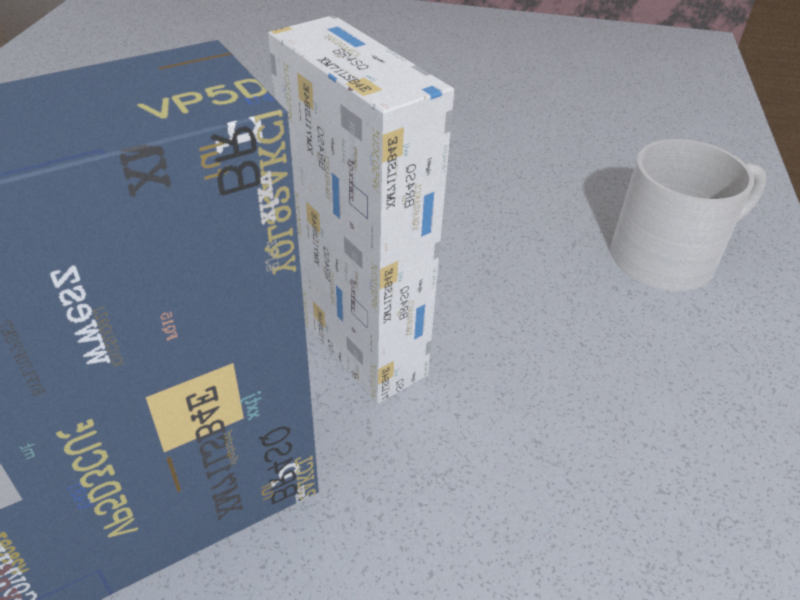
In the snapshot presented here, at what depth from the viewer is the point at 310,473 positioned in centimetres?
36.1

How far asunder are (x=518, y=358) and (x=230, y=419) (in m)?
0.210

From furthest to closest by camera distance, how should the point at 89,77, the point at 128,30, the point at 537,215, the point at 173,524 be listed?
1. the point at 128,30
2. the point at 537,215
3. the point at 173,524
4. the point at 89,77

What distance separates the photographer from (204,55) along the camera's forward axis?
0.250 meters

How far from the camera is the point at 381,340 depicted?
0.385 metres

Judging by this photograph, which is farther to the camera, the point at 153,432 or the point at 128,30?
the point at 128,30

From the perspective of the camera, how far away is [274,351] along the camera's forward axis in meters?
0.291

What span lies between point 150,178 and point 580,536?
0.898ft

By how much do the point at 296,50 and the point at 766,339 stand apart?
35.2 centimetres

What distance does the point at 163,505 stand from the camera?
31.4 cm

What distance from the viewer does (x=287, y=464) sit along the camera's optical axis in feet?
1.133

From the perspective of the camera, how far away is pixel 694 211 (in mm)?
457

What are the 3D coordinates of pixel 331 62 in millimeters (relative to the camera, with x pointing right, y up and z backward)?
(-31, 107, -322)

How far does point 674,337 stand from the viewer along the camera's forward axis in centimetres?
47.0

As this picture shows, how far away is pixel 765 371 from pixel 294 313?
322 millimetres

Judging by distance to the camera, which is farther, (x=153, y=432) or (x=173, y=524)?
(x=173, y=524)

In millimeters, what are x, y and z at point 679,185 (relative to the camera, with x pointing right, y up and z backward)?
(206, 84, -527)
